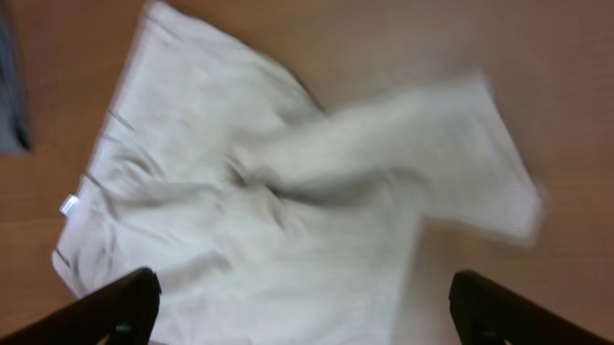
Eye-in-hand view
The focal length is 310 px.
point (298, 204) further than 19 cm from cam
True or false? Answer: True.
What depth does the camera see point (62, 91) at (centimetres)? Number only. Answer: 46.9
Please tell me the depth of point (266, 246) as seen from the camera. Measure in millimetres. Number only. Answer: 394
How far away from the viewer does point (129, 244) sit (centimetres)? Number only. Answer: 45.7
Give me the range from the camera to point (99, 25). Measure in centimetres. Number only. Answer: 43.8
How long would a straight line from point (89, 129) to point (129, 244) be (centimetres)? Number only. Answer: 18.1
